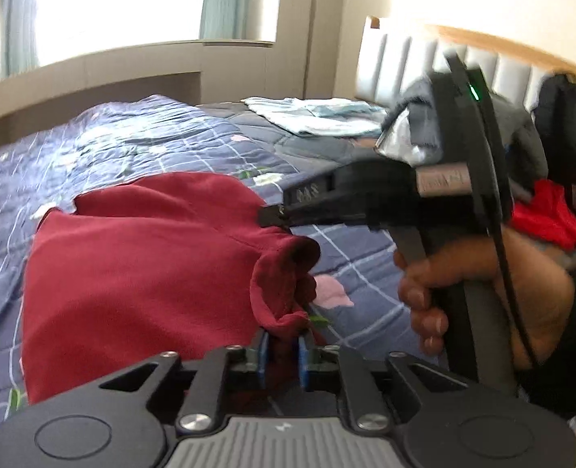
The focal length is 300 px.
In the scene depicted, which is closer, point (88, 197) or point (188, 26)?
point (88, 197)

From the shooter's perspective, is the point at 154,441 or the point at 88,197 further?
the point at 88,197

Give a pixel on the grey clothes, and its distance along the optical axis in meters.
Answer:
[525, 143], 0.515 meters

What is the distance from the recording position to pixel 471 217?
5.25 inches

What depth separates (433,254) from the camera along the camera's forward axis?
0.501 feet

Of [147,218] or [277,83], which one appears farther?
[277,83]

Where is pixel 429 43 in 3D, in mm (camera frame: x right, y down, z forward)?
(681, -945, 1138)

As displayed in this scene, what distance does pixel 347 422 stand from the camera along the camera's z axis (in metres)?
0.06

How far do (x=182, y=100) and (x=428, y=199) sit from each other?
1894 mm

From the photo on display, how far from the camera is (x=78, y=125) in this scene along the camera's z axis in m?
0.85

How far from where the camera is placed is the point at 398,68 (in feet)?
4.36

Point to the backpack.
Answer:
[572, 143]

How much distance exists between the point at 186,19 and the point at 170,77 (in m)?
0.66

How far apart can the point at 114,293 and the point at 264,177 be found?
0.32m

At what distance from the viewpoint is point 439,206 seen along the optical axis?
0.453 ft

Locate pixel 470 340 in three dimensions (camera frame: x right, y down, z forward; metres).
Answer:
(0.100, 0.056, 0.136)

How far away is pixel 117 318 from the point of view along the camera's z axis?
15.0cm

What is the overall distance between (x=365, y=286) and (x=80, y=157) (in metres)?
0.67

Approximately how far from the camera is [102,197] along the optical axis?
26.3 cm
